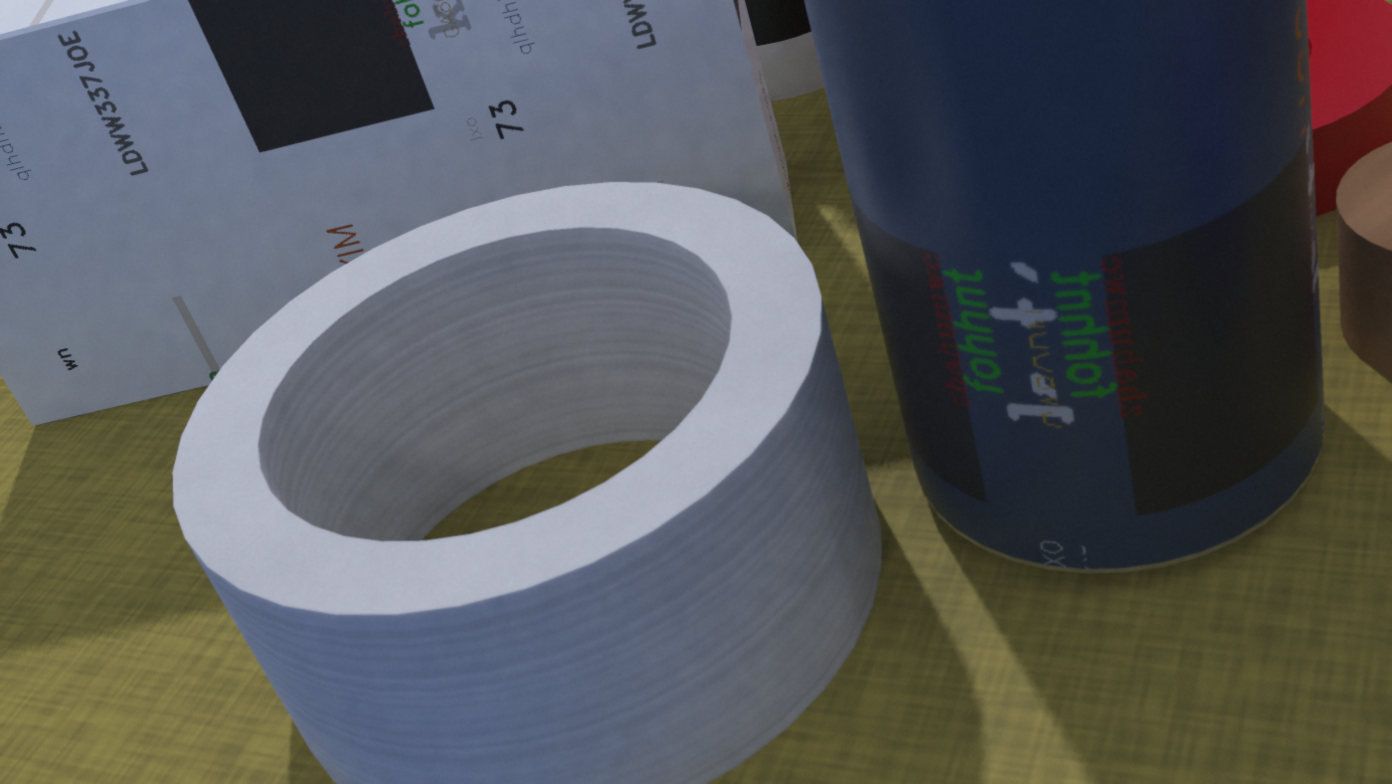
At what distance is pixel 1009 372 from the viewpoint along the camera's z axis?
9.42 inches

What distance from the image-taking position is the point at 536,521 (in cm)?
23.2

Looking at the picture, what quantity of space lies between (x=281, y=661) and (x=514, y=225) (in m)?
0.089

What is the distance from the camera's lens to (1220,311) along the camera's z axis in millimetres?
232

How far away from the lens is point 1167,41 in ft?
0.676

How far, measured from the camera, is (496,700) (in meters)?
0.234

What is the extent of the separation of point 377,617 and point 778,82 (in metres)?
0.217

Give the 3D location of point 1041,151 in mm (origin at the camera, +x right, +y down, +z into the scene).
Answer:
(43, -30, 214)

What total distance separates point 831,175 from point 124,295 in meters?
0.153

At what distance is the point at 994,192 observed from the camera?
220mm

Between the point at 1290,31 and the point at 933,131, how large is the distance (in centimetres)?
4.7

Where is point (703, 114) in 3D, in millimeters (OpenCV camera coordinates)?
(1, -54, 336)

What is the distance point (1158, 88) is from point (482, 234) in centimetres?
12.9

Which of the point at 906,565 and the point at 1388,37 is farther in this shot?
the point at 1388,37

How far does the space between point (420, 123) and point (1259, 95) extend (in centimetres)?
17.3

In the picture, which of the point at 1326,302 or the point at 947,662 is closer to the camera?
the point at 947,662

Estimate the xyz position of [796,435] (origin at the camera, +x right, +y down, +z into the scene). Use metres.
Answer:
(0.014, 0.006, 0.241)

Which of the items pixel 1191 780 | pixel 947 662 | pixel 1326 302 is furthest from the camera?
pixel 1326 302

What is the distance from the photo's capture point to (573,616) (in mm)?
227

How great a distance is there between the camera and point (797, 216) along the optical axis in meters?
0.367

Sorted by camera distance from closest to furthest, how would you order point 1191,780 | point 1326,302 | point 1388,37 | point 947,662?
1. point 1191,780
2. point 947,662
3. point 1326,302
4. point 1388,37

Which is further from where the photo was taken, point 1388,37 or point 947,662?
point 1388,37

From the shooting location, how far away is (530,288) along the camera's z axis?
0.986 feet
